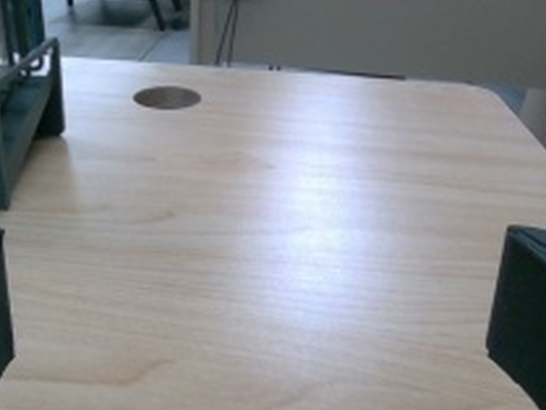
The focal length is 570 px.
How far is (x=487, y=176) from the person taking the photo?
1.111 ft

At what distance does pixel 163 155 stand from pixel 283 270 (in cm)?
12.4

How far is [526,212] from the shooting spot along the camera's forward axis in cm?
30.4

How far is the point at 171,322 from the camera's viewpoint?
0.675ft

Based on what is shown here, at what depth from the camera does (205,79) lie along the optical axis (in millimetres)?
454

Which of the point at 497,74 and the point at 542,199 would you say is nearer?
the point at 542,199

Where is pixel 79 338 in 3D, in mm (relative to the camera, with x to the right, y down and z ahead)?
(-68, 47, 193)

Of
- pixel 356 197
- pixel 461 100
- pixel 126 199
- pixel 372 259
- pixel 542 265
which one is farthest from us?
pixel 461 100

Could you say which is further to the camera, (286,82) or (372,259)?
(286,82)

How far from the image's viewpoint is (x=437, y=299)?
0.770 ft

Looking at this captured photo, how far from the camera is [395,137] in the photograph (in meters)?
0.378

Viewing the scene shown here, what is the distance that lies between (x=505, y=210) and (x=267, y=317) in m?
0.154

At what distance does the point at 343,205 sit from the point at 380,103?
0.162 m

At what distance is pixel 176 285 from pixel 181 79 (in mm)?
264

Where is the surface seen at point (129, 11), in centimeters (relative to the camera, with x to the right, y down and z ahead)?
(-92.7, -124.3, 358.4)

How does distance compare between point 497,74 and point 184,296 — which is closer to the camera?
point 184,296

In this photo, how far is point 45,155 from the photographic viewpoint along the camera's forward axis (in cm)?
31.5

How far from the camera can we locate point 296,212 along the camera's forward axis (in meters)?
0.283

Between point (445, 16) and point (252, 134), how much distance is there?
132.8 cm

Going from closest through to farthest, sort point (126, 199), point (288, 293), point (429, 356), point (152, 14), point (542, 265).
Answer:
1. point (542, 265)
2. point (429, 356)
3. point (288, 293)
4. point (126, 199)
5. point (152, 14)

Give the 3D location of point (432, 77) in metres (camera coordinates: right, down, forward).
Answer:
(0.426, -0.347, 1.614)

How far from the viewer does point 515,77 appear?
5.330 feet

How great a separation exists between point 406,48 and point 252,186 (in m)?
1.379
